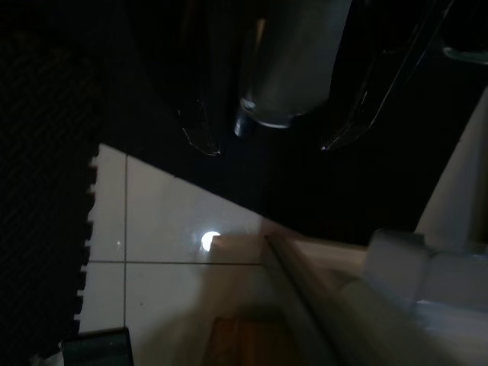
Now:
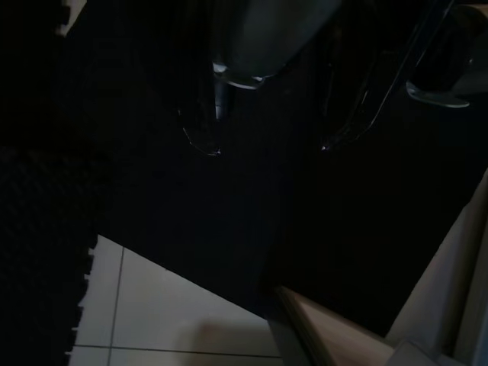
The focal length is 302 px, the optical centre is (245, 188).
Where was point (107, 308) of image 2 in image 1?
[117, 221]
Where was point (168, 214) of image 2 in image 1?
[168, 115]
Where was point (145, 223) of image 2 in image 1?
[145, 126]
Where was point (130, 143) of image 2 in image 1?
[121, 39]
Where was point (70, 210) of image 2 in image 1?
[64, 105]
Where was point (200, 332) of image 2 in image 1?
[215, 242]
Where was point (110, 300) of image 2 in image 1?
[119, 213]
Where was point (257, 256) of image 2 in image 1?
[268, 155]
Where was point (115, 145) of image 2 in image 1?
[105, 42]
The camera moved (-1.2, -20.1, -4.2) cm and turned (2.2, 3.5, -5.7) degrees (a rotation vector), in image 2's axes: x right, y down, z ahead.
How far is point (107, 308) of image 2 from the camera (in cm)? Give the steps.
Match in image 1: (117, 221)
Lens distortion: small
With the camera's turn undone = (117, 221) rotated by (-2.2, -3.5, 5.7) degrees = (91, 220)
Disparity in y = 220 - 308 = -88 px
Pixels from centre = 220 - 188 = 32 px
Depth = (focal length · move down - pixels from centre · move ahead) / disparity = (302 · (-20.1) - 32 · (-4.2)) / (-88) = (-6070.2 - (-134.4)) / (-88) = -5935.8 / (-88) = 67.5 cm
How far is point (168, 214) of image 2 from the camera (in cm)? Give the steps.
Match in image 1: (168, 115)
Lens distortion: small
With the camera's turn undone = (168, 115) rotated by (-2.2, -3.5, 5.7) degrees = (156, 118)
Disparity in y = 118 - 214 = -96 px
Pixels from centre = 118 - 188 = -70 px
Depth = (focal length · move down - pixels from centre · move ahead) / disparity = (302 · (-20.1) - (-70) · (-4.2)) / (-96) = (-6070.2 - 294) / (-96) = -6364.2 / (-96) = 66.3 cm
